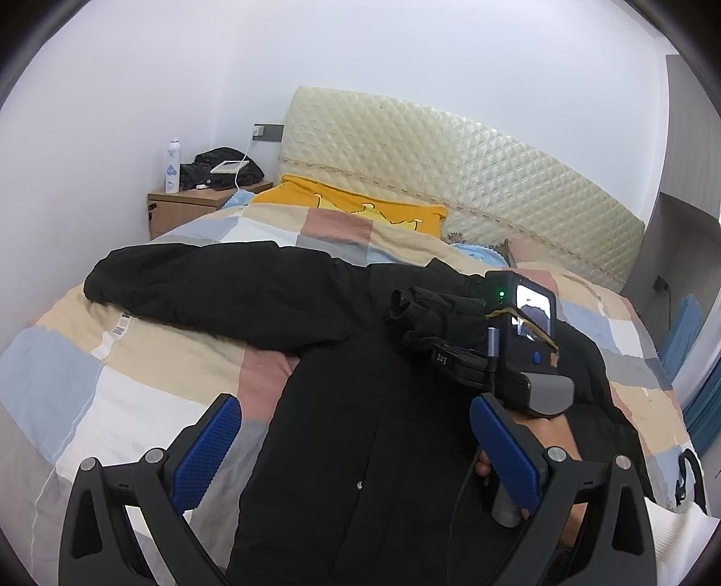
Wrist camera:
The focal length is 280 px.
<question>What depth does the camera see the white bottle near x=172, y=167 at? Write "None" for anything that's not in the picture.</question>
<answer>767 mm or so.</answer>
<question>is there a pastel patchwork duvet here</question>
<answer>yep</answer>
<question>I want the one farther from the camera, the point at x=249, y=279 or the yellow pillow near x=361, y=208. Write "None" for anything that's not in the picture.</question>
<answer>It would be the yellow pillow near x=361, y=208.</answer>
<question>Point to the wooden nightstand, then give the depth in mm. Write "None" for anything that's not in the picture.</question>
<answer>x=180, y=208, 831 mm</answer>
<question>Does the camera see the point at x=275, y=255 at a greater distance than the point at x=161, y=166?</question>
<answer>nope</answer>
